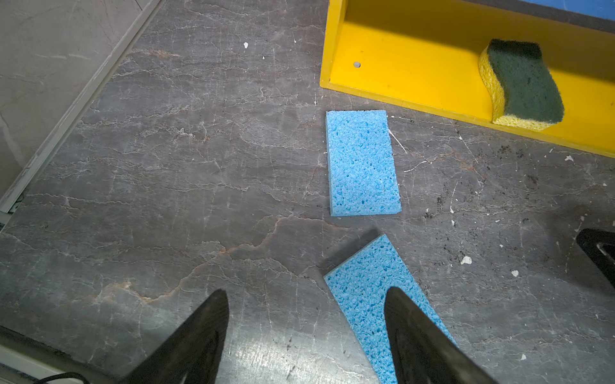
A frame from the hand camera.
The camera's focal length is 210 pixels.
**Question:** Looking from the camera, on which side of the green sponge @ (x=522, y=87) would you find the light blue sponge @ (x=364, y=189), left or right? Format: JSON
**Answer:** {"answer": "left"}

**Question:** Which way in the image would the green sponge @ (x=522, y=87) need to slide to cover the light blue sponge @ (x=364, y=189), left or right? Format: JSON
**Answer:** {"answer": "left"}

